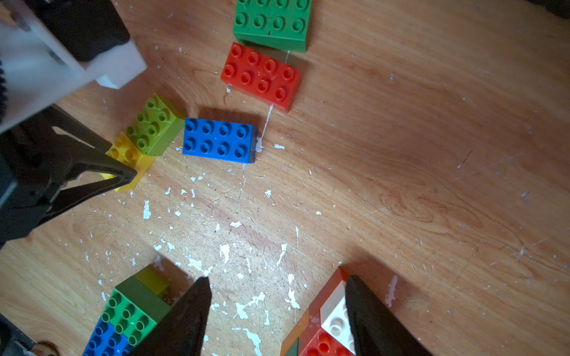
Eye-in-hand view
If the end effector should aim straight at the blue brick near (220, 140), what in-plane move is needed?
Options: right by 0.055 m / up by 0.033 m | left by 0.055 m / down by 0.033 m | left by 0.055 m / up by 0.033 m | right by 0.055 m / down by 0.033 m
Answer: left by 0.055 m / up by 0.033 m
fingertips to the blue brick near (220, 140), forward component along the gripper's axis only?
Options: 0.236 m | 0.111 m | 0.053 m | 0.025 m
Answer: 0.111 m
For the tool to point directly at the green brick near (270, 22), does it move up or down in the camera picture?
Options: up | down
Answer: up
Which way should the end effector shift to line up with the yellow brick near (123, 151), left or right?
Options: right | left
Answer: left
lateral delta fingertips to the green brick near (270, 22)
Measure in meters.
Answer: Left by 0.010 m.
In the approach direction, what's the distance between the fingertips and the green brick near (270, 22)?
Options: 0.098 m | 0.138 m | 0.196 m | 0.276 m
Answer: 0.138 m
